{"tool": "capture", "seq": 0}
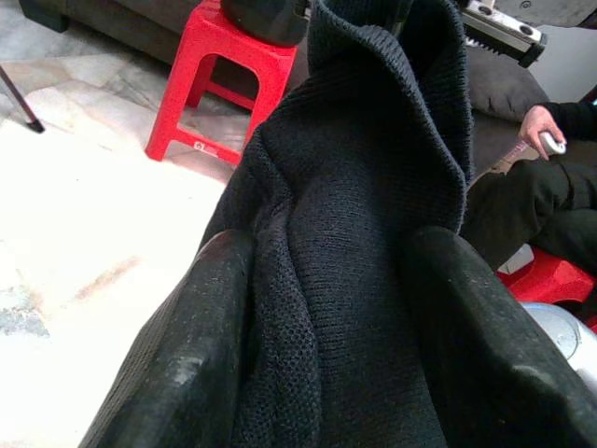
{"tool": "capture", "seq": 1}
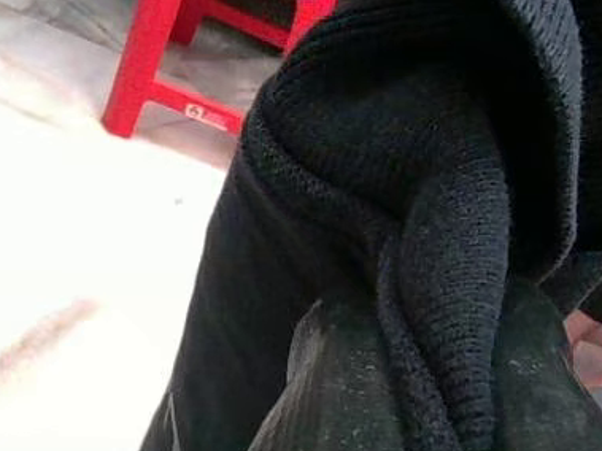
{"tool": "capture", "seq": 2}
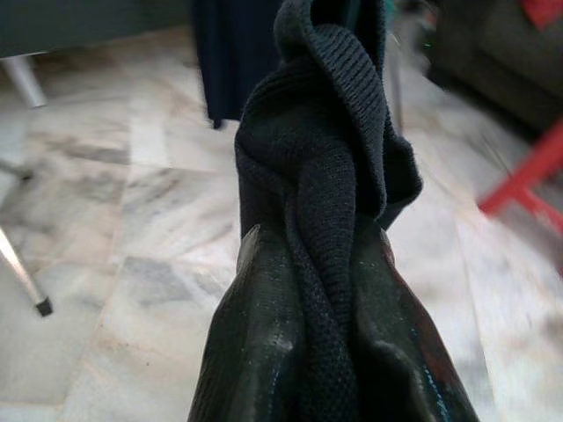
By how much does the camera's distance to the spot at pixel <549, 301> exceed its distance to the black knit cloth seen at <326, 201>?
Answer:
The spot at pixel <549, 301> is farther by 881 millimetres.
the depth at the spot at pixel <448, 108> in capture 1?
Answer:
Close to 79 millimetres.
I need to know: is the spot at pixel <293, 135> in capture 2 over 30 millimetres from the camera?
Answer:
yes
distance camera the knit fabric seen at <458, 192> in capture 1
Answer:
Somewhere near 73 millimetres.
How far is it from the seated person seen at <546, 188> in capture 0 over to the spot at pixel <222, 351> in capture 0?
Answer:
Best guess: 946 millimetres.
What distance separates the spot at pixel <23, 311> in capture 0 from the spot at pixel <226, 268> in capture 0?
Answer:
Around 853 millimetres.
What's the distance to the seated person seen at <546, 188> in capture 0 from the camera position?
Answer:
The seated person seen at <546, 188> in capture 0 sits about 825 millimetres away.
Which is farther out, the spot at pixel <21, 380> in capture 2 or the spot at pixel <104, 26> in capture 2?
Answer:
It would be the spot at pixel <104, 26> in capture 2.
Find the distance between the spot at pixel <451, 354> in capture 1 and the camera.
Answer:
Maybe 62 millimetres.
